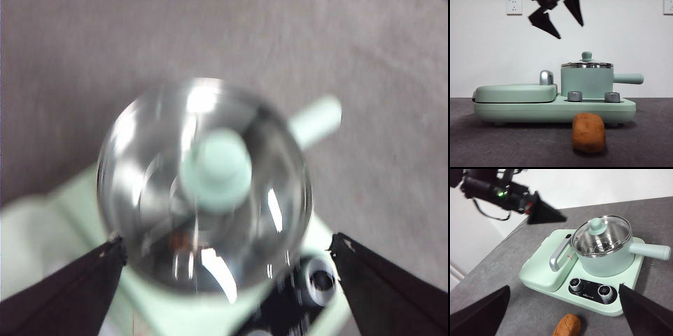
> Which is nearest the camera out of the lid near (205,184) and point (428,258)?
The lid near (205,184).
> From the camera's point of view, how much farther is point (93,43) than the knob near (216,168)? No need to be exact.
Approximately 22 cm.
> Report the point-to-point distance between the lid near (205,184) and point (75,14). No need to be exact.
Approximately 36 cm.
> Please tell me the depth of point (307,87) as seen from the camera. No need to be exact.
Approximately 47 cm.
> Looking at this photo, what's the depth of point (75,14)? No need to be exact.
Approximately 43 cm.
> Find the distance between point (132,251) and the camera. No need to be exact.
Approximately 21 cm.
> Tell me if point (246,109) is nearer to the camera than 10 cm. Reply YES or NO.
NO.
